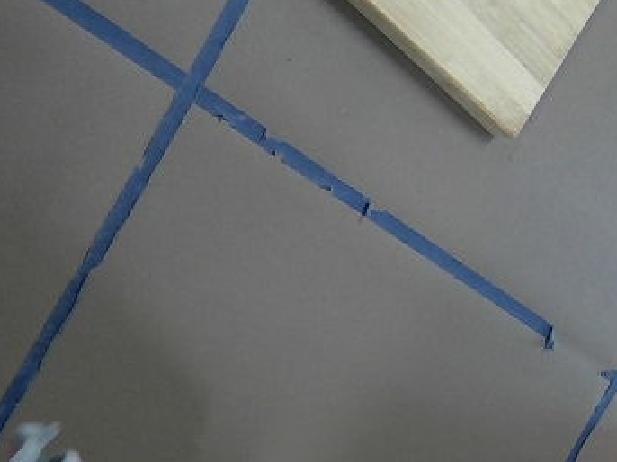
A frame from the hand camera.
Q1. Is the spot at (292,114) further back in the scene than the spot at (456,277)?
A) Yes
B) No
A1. B)

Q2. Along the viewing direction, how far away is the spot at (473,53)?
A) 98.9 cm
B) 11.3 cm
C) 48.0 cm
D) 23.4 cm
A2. C)

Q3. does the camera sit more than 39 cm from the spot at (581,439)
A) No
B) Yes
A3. B)

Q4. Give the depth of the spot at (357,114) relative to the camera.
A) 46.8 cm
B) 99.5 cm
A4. A)

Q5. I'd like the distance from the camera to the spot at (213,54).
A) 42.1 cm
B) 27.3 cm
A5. A)

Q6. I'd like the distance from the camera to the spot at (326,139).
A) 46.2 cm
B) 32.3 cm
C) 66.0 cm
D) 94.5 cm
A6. A)

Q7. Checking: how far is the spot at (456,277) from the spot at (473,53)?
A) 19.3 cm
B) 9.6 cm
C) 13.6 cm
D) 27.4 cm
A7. C)

